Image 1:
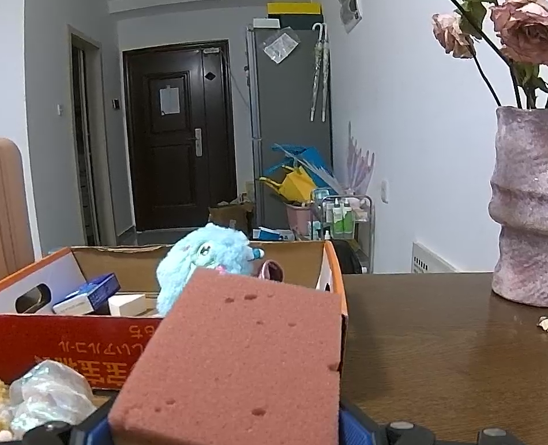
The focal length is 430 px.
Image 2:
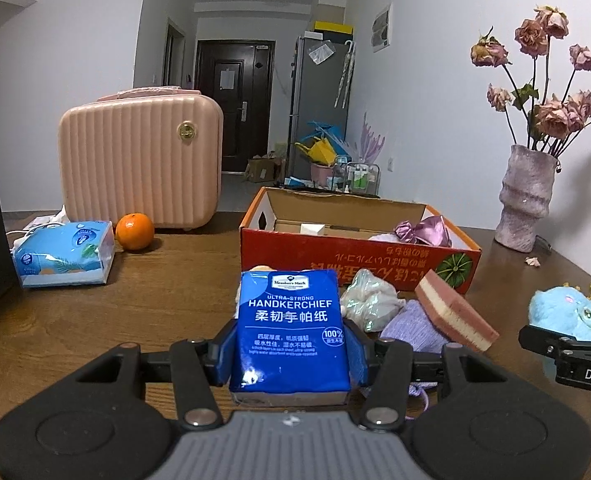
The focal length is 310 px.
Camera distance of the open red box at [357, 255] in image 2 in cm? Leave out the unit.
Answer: 37.8
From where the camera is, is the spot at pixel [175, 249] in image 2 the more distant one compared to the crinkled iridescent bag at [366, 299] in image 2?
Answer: yes
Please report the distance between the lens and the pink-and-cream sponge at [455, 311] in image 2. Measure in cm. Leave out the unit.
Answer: 24.5
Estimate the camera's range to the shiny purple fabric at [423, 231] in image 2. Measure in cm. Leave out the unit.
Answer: 42.0
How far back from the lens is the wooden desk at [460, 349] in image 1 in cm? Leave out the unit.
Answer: 36.7
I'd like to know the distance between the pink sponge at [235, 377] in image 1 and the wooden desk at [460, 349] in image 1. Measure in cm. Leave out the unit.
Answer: 31.7
